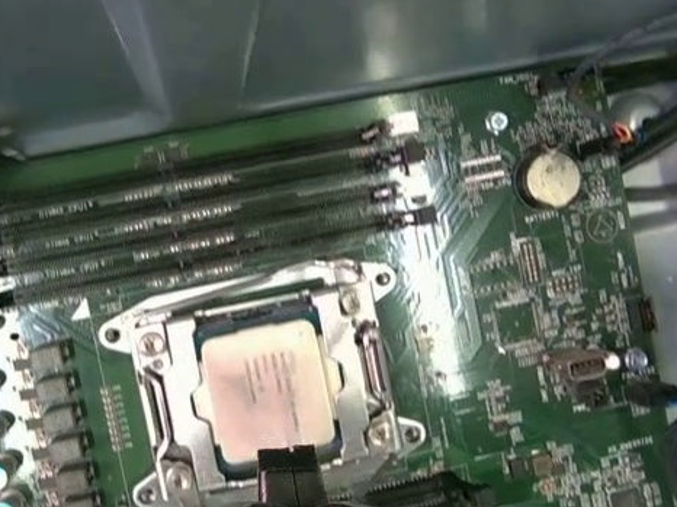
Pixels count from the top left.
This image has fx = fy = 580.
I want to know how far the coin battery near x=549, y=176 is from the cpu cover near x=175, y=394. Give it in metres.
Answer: Approx. 0.149 metres
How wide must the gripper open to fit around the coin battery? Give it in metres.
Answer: Approx. 0.023 metres
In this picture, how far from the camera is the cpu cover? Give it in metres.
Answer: Approx. 0.190 metres
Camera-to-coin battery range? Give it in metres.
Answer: Approx. 0.200 metres
